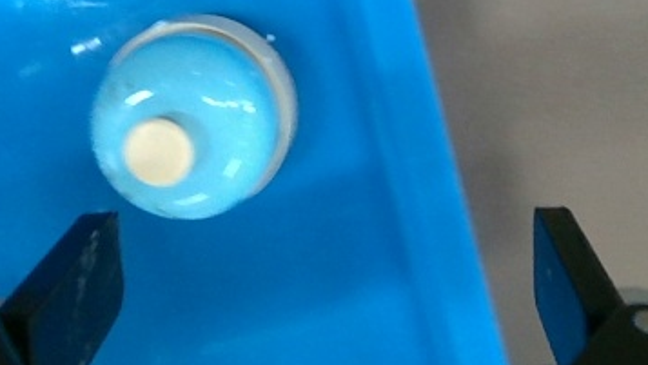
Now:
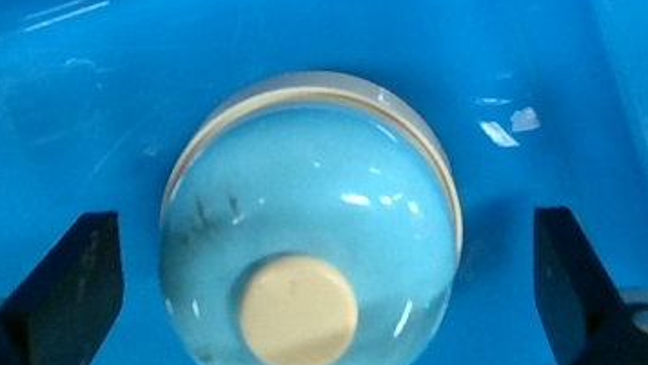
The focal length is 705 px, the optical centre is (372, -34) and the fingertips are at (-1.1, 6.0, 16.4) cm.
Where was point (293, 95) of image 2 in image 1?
[186, 28]
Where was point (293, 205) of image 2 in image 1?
[165, 92]
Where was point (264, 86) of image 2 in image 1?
[173, 20]
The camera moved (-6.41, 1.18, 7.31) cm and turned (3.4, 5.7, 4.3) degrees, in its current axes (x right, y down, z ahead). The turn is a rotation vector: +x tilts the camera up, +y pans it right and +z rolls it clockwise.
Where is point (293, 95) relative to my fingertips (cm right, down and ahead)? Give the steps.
Match in image 1: (186, 28)
Lens distortion: small
Without the rotation = (186, 28) rotated by (-3.4, -5.7, -4.3) degrees = (114, 90)
Disparity in x = 114 - 293 = -179 px
Pixels from centre = 114 - 372 = -258 px
Depth = (focal length * move right - pixels from centre * move ahead) / disparity = (705 * (-6.41) - (-258) * 7.31) / (-179) = (-4519.05 - (-1885.98)) / (-179) = -2633.07 / (-179) = 14.7 cm
Right of the camera = (x - centre x) * depth / focal length = (293 - 372) * 14.7 / 705 = -1.6 cm
Down from the camera = (y - centre y) * depth / focal length = (95 - (-34)) * 14.7 / 705 = 2.7 cm
From the fingertips = (right, down, depth) - fingertips = (-1.6, 2.7, 14.7) - (-1.1, 6.0, 16.4) = (-0.5, -3.3, -1.7) cm
Is that point where the fingertips would close? no
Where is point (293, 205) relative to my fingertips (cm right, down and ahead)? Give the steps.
Match in image 1: (165, 92)
Lens distortion: small
Without the rotation = (165, 92) rotated by (-3.4, -5.7, -4.3) degrees = (95, 160)
Disparity in x = 95 - 293 = -198 px
Pixels from centre = 95 - 372 = -277 px
Depth = (focal length * move right - pixels from centre * move ahead) / disparity = (705 * (-6.41) - (-277) * 7.31) / (-198) = (-4519.05 - (-2024.87)) / (-198) = -2494.18 / (-198) = 12.6 cm
Right of the camera = (x - centre x) * depth / focal length = (293 - 372) * 12.6 / 705 = -1.4 cm
Down from the camera = (y - centre y) * depth / focal length = (205 - (-34)) * 12.6 / 705 = 4.3 cm
From the fingertips = (right, down, depth) - fingertips = (-1.4, 4.3, 12.6) - (-1.1, 6.0, 16.4) = (-0.3, -1.7, -3.8) cm
Is that point where the fingertips would close? no
